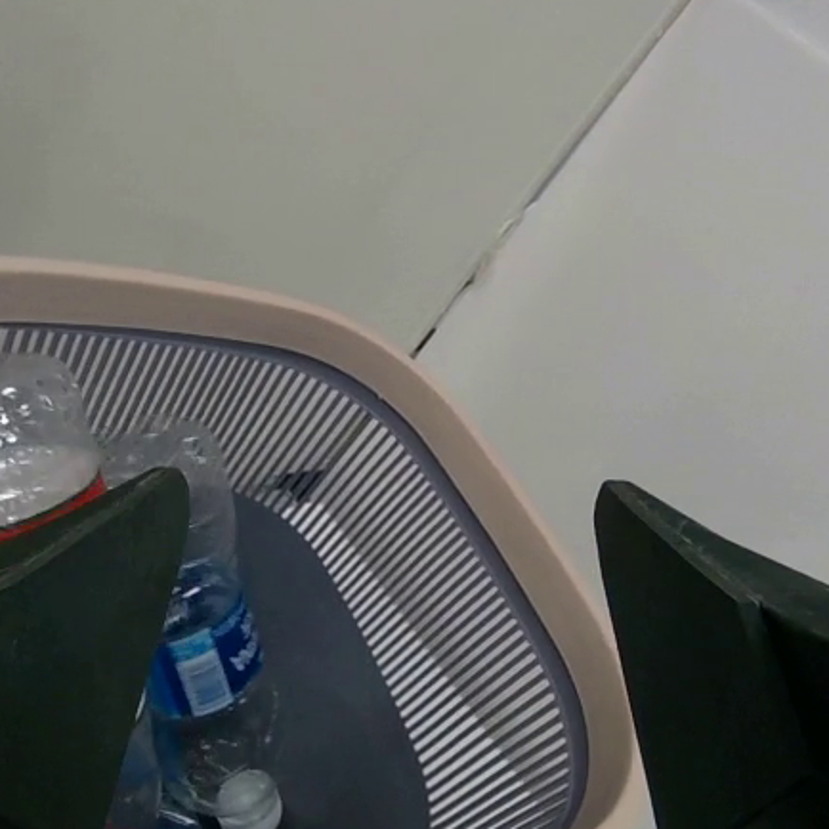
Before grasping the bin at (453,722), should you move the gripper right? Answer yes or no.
Yes
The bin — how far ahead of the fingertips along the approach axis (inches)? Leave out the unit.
0.7
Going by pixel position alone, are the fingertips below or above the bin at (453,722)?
Above
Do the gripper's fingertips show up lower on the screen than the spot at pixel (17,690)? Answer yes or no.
No
